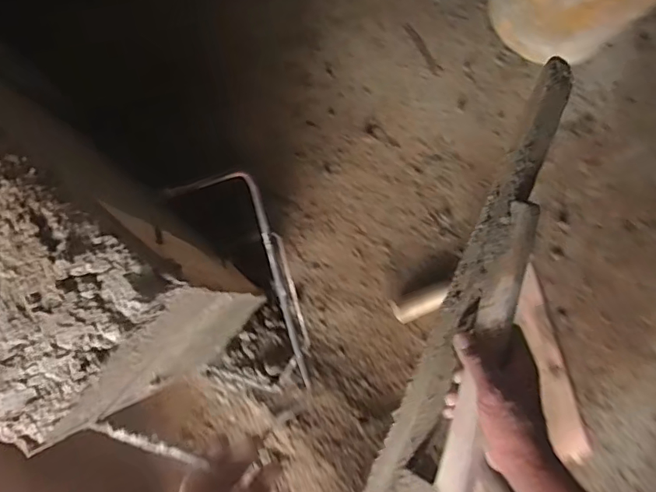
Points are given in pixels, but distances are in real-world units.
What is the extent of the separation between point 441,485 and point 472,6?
934 millimetres

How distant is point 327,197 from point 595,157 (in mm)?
541

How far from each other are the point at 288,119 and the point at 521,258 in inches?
25.43

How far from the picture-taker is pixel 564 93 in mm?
505

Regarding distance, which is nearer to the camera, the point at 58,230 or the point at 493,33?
the point at 58,230

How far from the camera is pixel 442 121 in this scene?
1043mm

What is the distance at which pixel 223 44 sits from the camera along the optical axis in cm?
100.8

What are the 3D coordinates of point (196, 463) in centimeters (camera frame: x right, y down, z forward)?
(-10.4, 17.0, 43.8)

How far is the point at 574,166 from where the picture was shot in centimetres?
103.3

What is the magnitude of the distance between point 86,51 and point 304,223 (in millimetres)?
505

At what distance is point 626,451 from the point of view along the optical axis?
980 millimetres

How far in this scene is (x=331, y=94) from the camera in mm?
1050

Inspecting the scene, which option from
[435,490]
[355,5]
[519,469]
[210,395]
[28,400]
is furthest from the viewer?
[355,5]

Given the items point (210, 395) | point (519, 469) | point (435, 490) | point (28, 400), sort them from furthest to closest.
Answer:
1. point (210, 395)
2. point (435, 490)
3. point (519, 469)
4. point (28, 400)

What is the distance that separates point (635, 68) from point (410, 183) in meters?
0.535

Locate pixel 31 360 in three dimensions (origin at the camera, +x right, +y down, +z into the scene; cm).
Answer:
(-17.2, 6.5, 31.7)

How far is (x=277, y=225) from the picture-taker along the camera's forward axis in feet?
3.270

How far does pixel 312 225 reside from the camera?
101.5 centimetres

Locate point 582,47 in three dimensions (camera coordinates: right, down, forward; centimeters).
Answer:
(48.4, -37.8, 96.8)

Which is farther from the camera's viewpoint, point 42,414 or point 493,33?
point 493,33

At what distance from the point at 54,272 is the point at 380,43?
0.908 metres

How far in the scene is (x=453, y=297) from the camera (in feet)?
1.677

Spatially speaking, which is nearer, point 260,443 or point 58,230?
point 58,230
